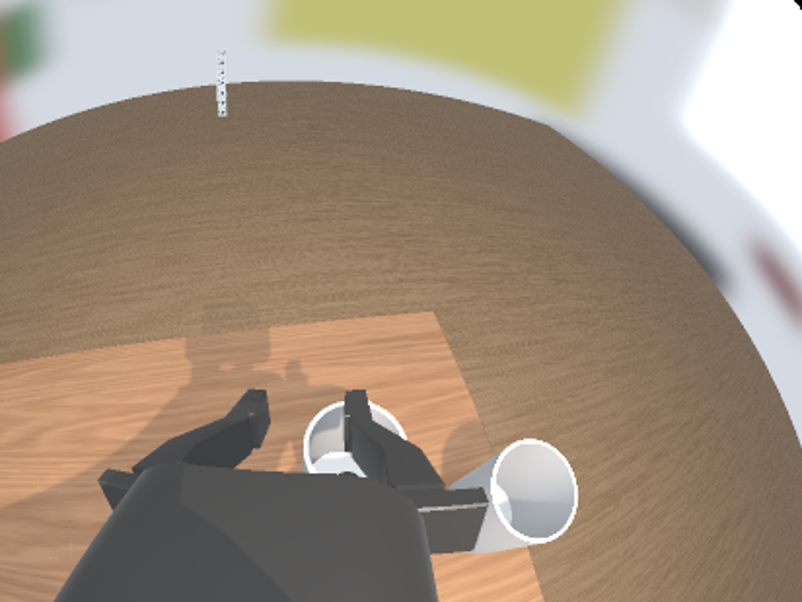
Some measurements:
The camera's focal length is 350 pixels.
Relative to where the gripper currently aims, the mug at (524, 495) lies 16.8 centimeters right and 15.6 centimeters down.
The horizontal offset in the image from the tool tip to pixel (78, 550) is 23.4 centimeters left.
To line the gripper up with pixel (39, 468), it needs to move 30.6 centimeters left.
Pointing the fingers straight at pixel (503, 466) calls for a shift of 14.4 centimeters right and 12.9 centimeters down.
